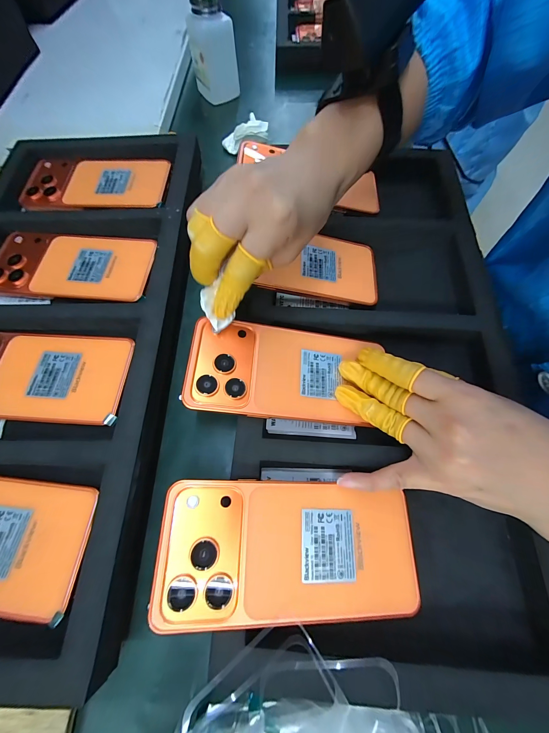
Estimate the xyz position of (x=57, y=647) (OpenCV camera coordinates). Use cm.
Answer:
(-11.9, 15.4, 14.8)

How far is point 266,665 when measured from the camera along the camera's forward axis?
149 millimetres

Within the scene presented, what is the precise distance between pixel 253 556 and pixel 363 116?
0.990 ft

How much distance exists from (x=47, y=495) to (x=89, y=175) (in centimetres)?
33.8

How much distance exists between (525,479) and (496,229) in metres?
1.658

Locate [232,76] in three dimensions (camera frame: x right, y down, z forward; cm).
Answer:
(-6.1, -42.2, 39.1)

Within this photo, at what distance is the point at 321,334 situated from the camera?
0.234 m

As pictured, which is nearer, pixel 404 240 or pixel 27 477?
pixel 27 477

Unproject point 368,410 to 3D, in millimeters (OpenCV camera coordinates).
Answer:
(69, 32, 198)

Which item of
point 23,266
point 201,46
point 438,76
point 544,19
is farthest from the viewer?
point 201,46

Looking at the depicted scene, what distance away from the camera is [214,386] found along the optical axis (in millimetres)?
193

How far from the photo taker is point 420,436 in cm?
18.0

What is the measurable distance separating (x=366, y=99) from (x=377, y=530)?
300 millimetres

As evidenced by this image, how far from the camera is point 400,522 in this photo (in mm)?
190

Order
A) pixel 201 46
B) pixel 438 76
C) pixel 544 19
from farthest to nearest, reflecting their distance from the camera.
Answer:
1. pixel 201 46
2. pixel 438 76
3. pixel 544 19

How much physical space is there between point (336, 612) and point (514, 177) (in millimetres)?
1633

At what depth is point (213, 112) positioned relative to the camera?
41.2 cm

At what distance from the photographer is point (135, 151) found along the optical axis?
31.4cm

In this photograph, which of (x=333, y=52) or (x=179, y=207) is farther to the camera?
(x=179, y=207)

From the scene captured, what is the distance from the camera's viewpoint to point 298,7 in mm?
471

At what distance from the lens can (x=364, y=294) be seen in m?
0.259

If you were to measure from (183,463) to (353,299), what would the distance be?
21.2 cm

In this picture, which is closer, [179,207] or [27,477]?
[27,477]
